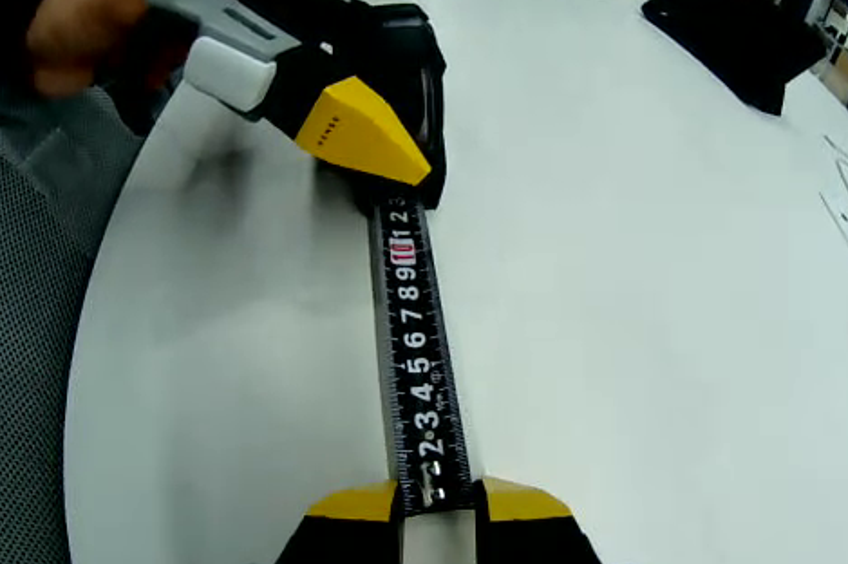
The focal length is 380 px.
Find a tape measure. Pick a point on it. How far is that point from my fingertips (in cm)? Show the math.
Where the fingertips would meet: at (439, 477), depth ≈ 12.5 cm
Tape measure: at (422, 409), depth ≈ 12.3 cm
Ahead = object depth − fingertip depth = 12.3 − 12.5 = -0.2 cm
Right of the fingertips ≈ -0.6 cm
Down from the fingertips ≈ -2.6 cm
Straight-line distance = √(ahead² + right² + down²) = √((-0.2)² + (-0.6)² + (-2.6)²) = 2.7 cm
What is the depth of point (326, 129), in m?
0.12
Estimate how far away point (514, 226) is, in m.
0.18
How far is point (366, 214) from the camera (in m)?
0.18
